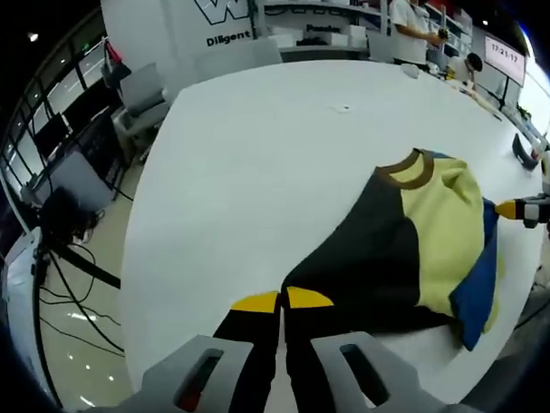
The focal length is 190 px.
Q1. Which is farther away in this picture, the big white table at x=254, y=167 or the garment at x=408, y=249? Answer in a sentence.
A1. Of the pair the big white table at x=254, y=167 and the garment at x=408, y=249, the one farther out is the big white table.

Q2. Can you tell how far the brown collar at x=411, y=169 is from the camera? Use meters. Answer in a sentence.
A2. The range from the camera to the brown collar at x=411, y=169 is 0.24 meters.

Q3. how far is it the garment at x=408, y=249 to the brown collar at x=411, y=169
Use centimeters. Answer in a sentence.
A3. Taking depth into account, the garment at x=408, y=249 and the brown collar at x=411, y=169 are 16 centimeters apart.

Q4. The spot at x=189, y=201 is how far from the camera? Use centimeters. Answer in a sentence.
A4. The camera sees the spot at x=189, y=201 at a depth of 27 centimeters.

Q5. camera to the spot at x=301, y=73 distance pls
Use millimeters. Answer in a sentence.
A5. From the lens, the spot at x=301, y=73 is about 604 millimeters away.

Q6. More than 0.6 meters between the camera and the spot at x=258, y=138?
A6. no

